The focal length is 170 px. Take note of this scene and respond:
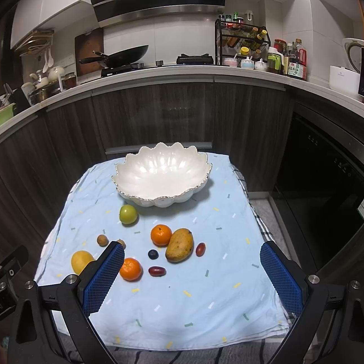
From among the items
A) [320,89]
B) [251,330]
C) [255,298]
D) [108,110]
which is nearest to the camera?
[251,330]

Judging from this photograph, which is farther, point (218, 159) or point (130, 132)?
point (130, 132)

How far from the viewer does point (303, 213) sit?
2.128 feet

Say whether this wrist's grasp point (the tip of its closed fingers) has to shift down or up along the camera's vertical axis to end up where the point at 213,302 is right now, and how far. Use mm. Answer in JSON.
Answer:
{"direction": "down", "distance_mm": 164}

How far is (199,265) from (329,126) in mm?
628

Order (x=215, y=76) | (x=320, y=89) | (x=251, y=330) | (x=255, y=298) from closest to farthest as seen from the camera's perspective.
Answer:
1. (x=251, y=330)
2. (x=255, y=298)
3. (x=320, y=89)
4. (x=215, y=76)

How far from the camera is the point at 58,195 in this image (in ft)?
3.033

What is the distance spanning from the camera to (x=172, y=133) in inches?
32.66

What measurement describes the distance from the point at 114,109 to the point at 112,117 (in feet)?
0.140

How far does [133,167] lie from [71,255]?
0.332 meters

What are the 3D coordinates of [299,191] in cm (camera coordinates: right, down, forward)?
(55.6, 3.9, 68.3)

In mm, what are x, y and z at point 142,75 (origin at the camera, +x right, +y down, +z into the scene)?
(-178, -460, 635)

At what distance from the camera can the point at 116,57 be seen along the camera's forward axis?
2.423 feet

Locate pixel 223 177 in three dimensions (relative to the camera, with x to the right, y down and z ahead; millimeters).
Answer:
(128, -15, 523)

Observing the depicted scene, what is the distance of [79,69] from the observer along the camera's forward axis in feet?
3.259

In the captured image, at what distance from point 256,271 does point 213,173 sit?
33.6 cm

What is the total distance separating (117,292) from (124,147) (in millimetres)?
752

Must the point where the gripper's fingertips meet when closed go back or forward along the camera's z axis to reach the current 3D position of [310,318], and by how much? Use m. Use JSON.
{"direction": "back", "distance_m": 0.092}

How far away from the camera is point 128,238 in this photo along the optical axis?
37.4 cm

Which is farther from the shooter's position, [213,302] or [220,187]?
[220,187]

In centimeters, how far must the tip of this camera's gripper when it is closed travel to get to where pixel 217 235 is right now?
25.8

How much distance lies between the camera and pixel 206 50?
982mm

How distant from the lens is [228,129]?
2.625 feet

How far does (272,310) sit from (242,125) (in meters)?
0.776

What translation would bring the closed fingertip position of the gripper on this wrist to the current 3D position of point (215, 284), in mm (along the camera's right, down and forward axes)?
(52, 144, 146)

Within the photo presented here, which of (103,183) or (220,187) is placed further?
(103,183)

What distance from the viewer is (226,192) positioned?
46.8 centimetres
